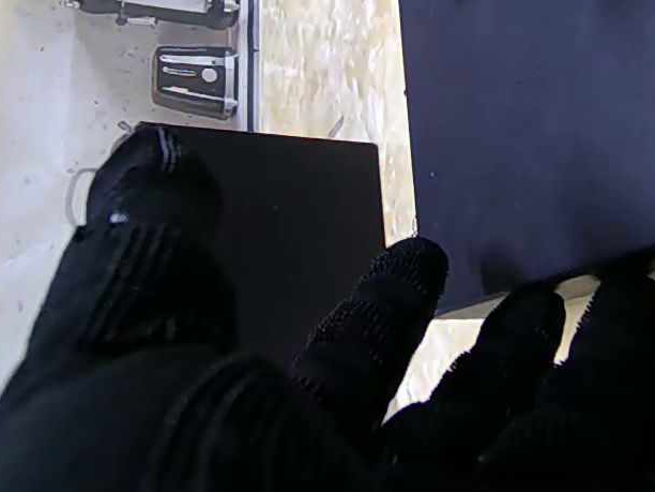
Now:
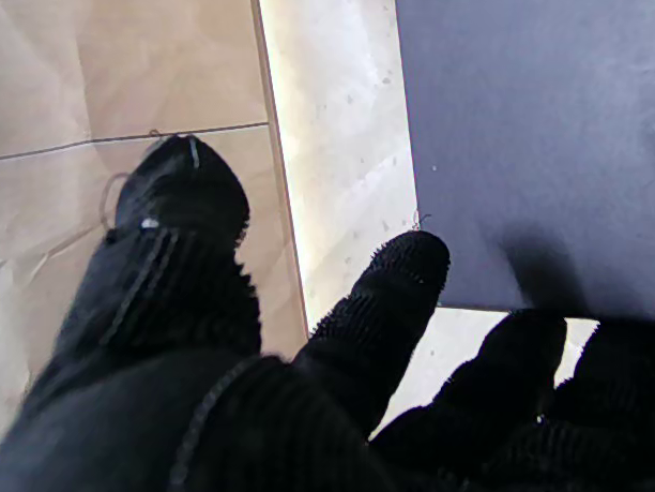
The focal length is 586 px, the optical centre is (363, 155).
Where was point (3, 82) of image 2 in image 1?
out of view
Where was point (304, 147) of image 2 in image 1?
out of view
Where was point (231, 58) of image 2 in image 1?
out of view
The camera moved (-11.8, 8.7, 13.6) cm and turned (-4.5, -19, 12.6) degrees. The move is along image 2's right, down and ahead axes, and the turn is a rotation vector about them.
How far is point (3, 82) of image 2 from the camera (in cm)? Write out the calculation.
In image 1: out of view, so can't triangulate
Depth by eye ~ 54.5 cm
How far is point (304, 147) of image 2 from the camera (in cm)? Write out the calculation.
In image 1: out of view, so can't triangulate
Depth by eye ~ 55.2 cm
